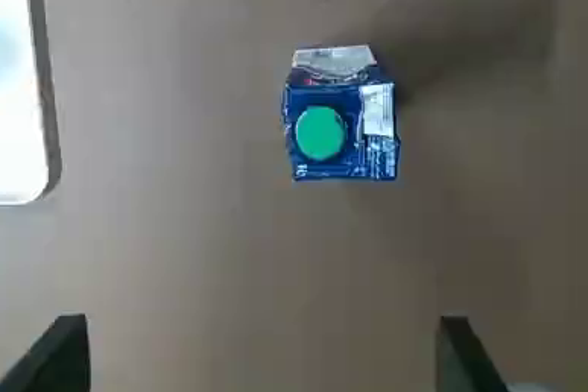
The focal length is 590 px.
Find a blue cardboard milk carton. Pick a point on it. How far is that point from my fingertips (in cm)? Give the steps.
Where the fingertips would meet: at (267, 324), depth ~ 15.6 cm
Blue cardboard milk carton: at (336, 104), depth ~ 38.7 cm
Ahead = object depth - fingertip depth = 38.7 - 15.6 = 23.1 cm
Right of the fingertips ~ 3.3 cm
Down from the fingertips ~ -6.4 cm
Distance = sqrt(ahead**2 + right**2 + down**2) = sqrt(23.1**2 + 3.3**2 + (-6.4)**2) = 24.2 cm
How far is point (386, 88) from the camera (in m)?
0.375
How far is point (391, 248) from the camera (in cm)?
60.2
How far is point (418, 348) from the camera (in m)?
0.622
